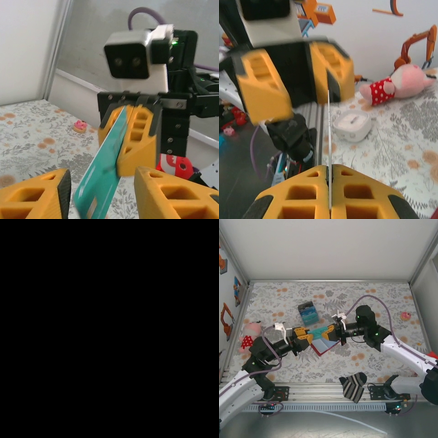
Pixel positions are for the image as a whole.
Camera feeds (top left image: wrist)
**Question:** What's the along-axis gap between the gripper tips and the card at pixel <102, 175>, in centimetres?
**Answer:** 1.4 cm

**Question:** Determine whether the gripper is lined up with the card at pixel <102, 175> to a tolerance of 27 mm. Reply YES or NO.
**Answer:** YES

